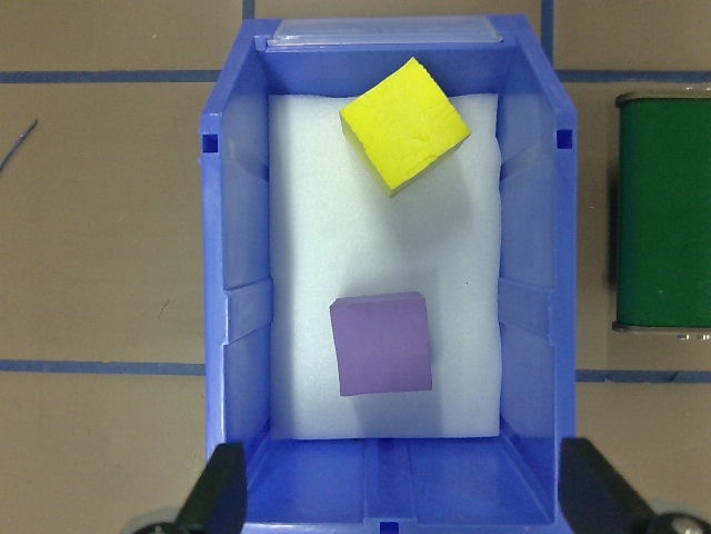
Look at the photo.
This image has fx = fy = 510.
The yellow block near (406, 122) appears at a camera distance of 32.0 centimetres.
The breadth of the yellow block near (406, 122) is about 6.1 centimetres.
